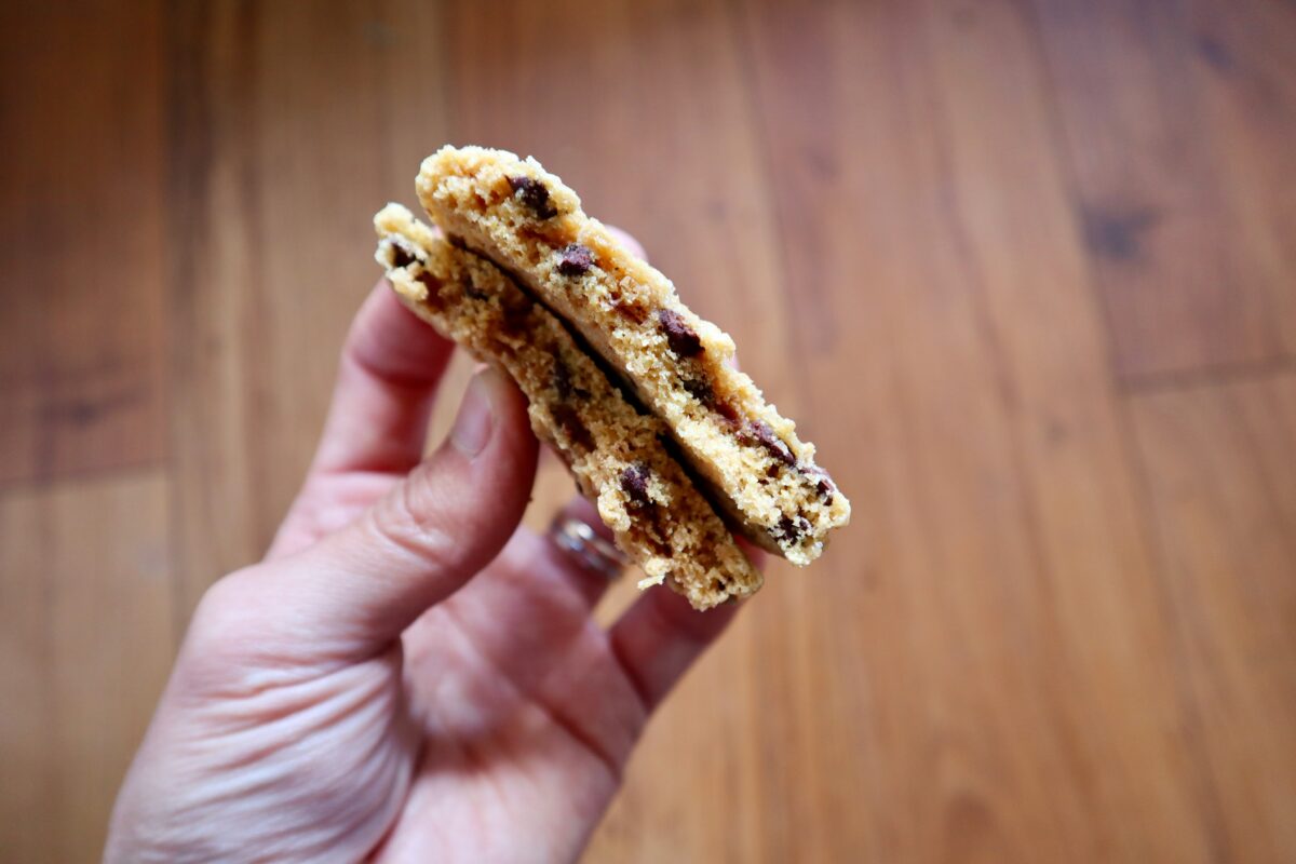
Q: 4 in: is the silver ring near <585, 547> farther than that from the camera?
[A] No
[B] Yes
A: [B]
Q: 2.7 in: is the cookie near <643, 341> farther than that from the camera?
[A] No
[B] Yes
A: [B]
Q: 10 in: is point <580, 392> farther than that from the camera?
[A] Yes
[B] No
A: [B]
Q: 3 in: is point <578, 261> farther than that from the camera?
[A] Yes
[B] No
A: [A]
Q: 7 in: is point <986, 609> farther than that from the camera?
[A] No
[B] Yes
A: [B]
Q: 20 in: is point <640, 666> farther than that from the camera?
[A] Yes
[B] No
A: [B]
